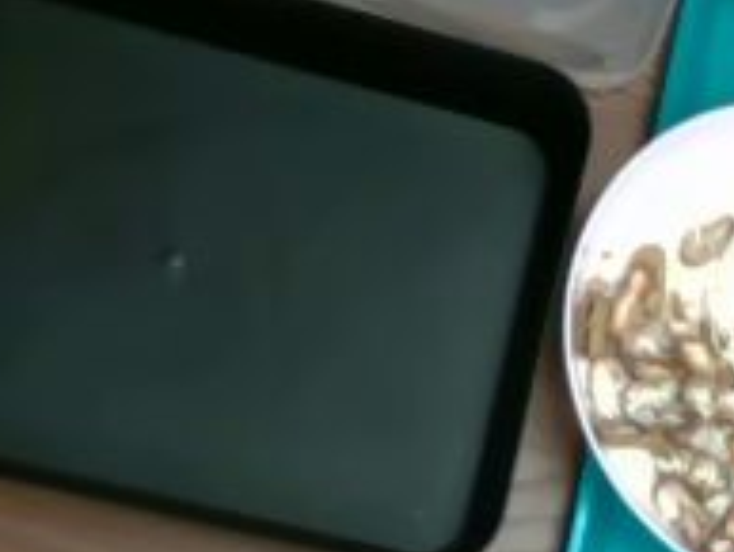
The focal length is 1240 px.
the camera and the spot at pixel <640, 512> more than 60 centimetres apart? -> No
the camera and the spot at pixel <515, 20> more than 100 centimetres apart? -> No
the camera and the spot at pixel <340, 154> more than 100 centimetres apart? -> No
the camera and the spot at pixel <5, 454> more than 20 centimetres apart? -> Yes
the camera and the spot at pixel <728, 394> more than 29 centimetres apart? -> Yes
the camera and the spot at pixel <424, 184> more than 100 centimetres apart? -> No
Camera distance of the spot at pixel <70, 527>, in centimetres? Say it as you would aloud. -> Forty-four centimetres
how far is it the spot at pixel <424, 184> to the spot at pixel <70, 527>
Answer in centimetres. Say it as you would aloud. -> Seventeen centimetres
